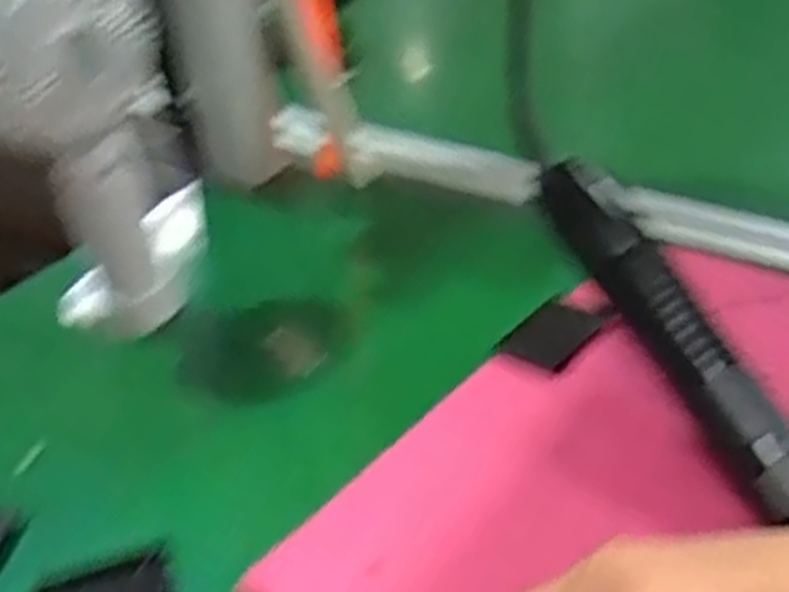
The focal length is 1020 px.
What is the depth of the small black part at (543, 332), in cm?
51.1
